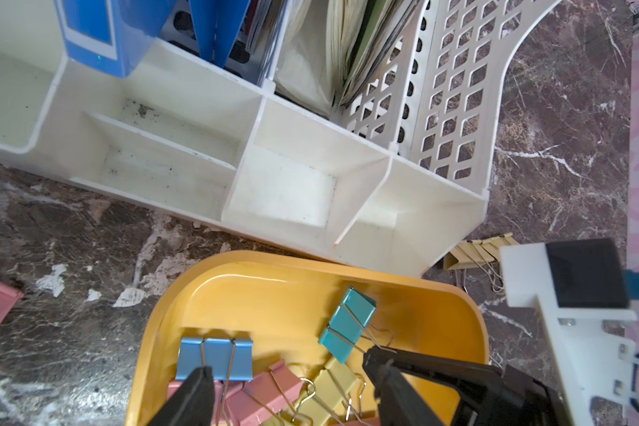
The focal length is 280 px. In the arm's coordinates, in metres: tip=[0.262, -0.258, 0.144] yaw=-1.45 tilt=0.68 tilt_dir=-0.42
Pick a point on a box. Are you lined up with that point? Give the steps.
Box: at (163, 321)
Where the gripper would land if it went straight down: (230, 312)
Offset right in the picture: about -0.044 m
Offset up in the picture: about 0.007 m, ignoring height (the point only appears below the landing spot because of the viewpoint)
Picture right, in the arm's axes = (cos(yaw), sin(yaw)) = (cos(-1.45), sin(-1.45)) = (0.121, -0.993)
Picture up, in the arm's axes = (-sin(yaw), cos(yaw)) = (0.993, 0.121)
Move = offset right * picture right + offset up * picture up = -0.044 * (0.121, -0.993) + 0.007 * (0.993, 0.121) = (0.002, 0.045) m
Goal = tip + move = (0.262, -0.258) + (0.002, 0.045) = (0.264, -0.213) m
Length of the move = sqrt(0.002^2 + 0.045^2) = 0.045 m
Lined up (within 0.02 m)? 0.045 >= 0.02, so no
